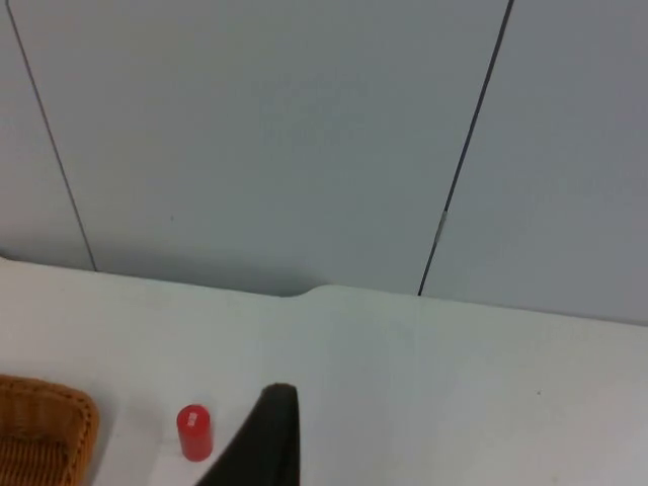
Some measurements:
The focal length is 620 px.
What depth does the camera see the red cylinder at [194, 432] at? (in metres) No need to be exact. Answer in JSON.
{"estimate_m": 0.55}
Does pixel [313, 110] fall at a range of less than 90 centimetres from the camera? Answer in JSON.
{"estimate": true}
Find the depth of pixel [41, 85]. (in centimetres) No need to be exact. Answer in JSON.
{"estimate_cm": 57}
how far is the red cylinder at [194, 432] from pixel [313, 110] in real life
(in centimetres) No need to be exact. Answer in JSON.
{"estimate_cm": 31}
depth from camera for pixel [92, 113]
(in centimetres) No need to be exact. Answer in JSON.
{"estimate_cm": 59}
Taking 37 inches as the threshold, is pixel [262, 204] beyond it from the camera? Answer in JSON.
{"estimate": false}
